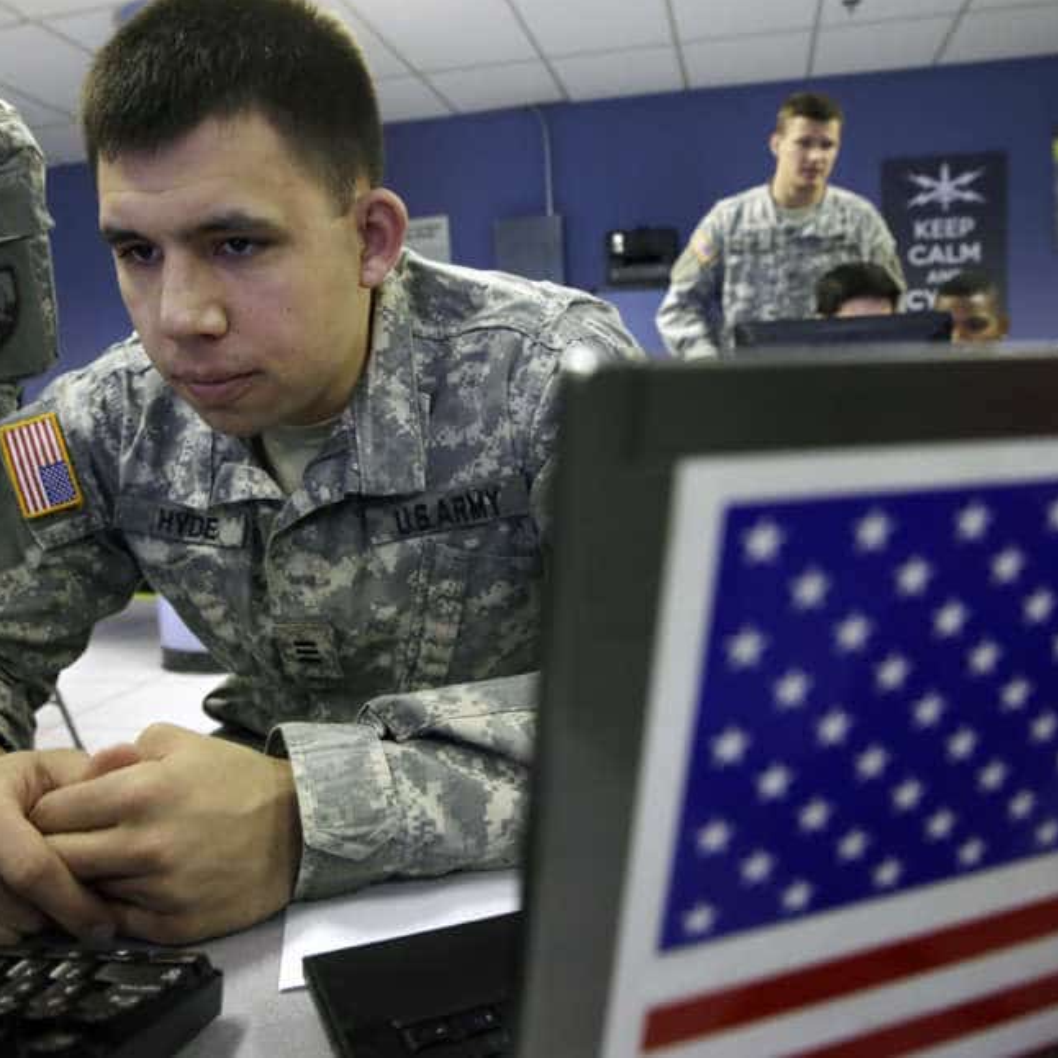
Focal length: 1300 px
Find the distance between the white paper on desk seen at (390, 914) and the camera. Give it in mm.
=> approximately 742 mm
